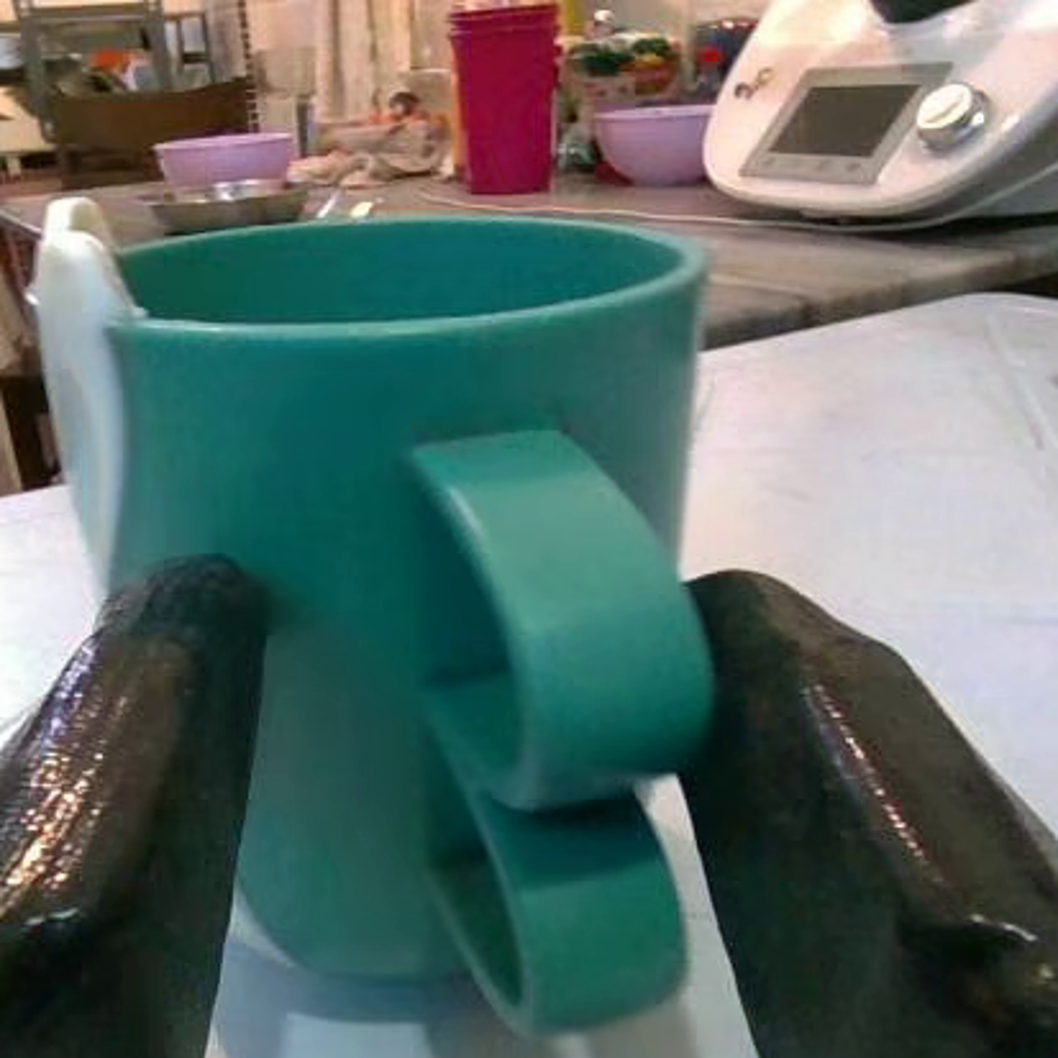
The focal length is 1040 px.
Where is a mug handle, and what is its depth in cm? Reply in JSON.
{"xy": [552, 710], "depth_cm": 7.3}
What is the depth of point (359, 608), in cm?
9.9
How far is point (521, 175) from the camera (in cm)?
96.2
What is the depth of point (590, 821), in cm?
8.3
